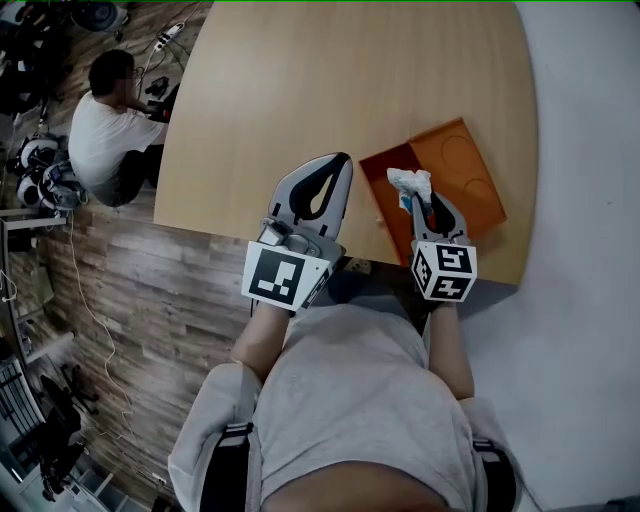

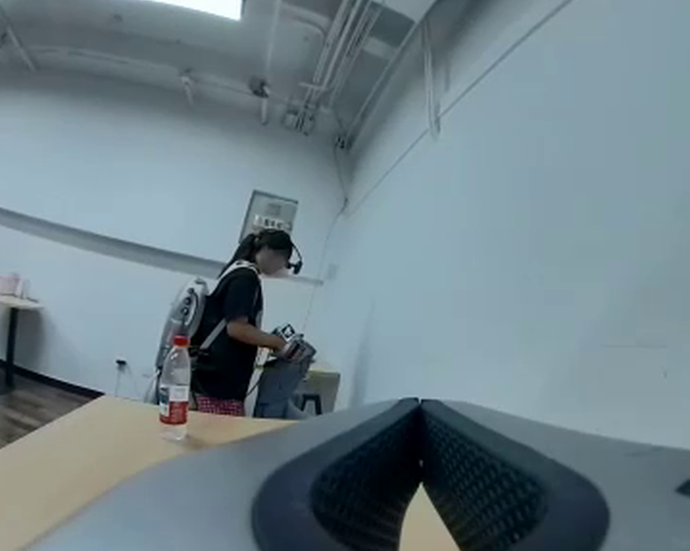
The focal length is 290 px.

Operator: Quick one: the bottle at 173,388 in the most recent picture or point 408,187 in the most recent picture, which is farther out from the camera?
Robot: point 408,187 in the most recent picture
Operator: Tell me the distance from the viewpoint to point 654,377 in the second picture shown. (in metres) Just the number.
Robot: 0.318
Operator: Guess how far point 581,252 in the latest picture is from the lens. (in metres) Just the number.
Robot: 0.513
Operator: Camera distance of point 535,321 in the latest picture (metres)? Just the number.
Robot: 0.620
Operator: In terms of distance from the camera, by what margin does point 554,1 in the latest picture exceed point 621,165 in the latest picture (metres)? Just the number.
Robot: 0.172
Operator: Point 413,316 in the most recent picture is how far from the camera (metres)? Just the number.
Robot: 1.237
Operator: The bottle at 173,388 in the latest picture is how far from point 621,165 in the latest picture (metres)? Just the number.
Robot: 1.113
